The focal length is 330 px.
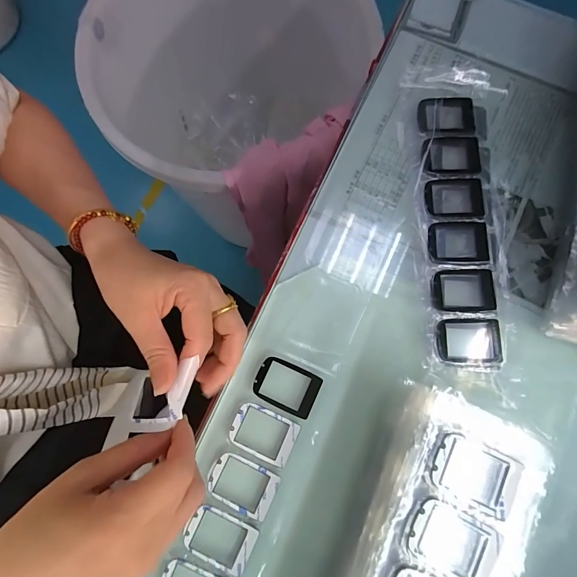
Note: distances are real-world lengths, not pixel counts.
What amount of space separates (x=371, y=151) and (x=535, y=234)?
0.168 meters

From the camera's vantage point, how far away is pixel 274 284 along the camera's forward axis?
295 millimetres

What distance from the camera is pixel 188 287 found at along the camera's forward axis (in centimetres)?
22.4

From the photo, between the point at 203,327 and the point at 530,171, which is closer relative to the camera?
the point at 203,327

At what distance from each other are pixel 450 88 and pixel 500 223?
0.137m

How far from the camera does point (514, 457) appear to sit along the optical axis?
0.209 m

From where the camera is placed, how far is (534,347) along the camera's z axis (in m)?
0.282

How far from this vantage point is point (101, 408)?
0.323 meters

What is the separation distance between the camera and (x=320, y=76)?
0.799m

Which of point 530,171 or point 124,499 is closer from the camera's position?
point 124,499

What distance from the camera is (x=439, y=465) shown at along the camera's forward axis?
207 mm

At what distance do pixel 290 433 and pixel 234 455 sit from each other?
47 mm

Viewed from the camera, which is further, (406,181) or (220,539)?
(406,181)

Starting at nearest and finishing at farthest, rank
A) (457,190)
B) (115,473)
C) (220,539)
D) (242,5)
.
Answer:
(115,473)
(220,539)
(457,190)
(242,5)

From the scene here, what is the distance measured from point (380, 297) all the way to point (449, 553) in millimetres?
176

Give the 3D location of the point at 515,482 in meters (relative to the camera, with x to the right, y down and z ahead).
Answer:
(0.140, 0.120, 0.207)

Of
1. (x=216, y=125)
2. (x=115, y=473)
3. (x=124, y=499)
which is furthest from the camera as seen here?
(x=216, y=125)

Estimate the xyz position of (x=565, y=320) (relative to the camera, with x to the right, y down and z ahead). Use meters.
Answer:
(0.229, 0.027, 0.277)

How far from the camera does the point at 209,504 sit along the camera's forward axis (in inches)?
10.12

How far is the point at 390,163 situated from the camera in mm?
312

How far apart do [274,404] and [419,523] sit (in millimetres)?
123

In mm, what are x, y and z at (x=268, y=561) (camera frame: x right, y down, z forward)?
(-16, 210, 258)

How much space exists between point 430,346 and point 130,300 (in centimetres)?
23.4
